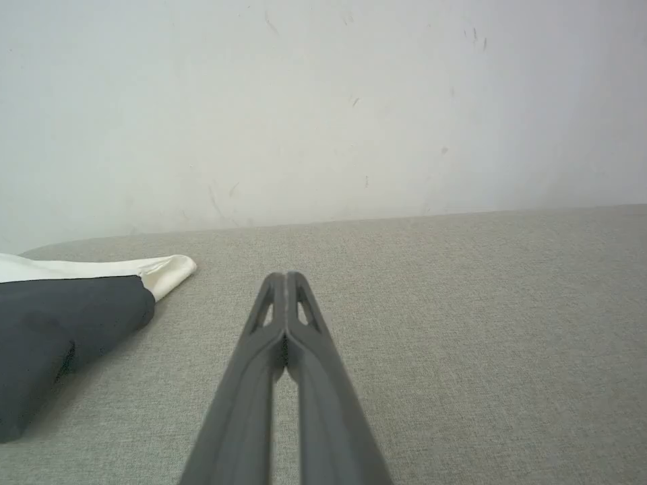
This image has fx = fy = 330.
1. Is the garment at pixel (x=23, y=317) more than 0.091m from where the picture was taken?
yes
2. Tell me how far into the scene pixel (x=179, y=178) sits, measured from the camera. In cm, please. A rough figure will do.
52cm
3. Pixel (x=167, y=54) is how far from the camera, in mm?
418mm
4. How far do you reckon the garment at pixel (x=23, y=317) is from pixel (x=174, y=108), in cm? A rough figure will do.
35cm
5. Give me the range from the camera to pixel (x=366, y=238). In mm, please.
399mm
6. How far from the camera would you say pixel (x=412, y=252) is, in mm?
366mm
